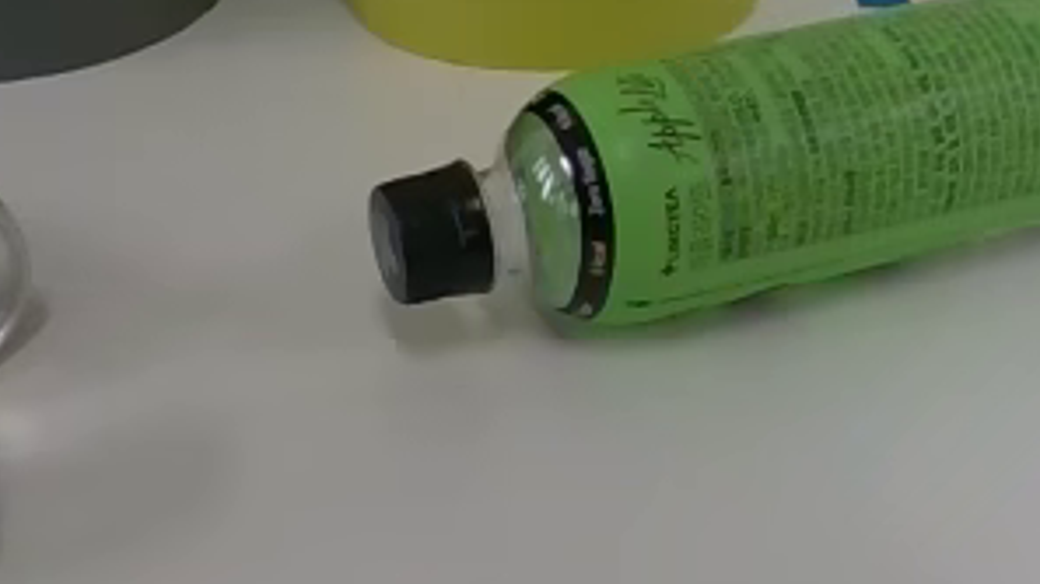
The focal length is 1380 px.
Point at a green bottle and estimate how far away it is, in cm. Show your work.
Location: (845, 148)
Edge pixels: (753, 35), (811, 287)
Size in the image = √((811 - 753)² + (287 - 35)²) = 259 px
Physical size ≈ 6.3 cm
Distance from the camera = focal length × physical size / size in the image = 1380 × 6.3 / 259 = 33.6 cm
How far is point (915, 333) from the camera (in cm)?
33.9
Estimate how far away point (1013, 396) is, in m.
0.317
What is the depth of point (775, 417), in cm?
31.7
